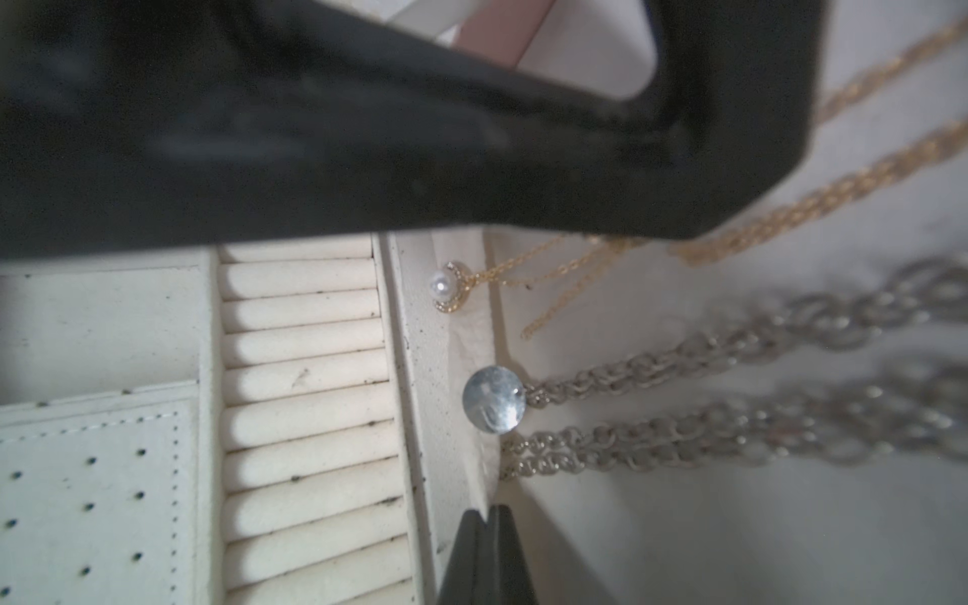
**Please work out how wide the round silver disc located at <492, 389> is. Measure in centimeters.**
~1.7cm

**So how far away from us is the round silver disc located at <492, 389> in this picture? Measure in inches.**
~3.7in

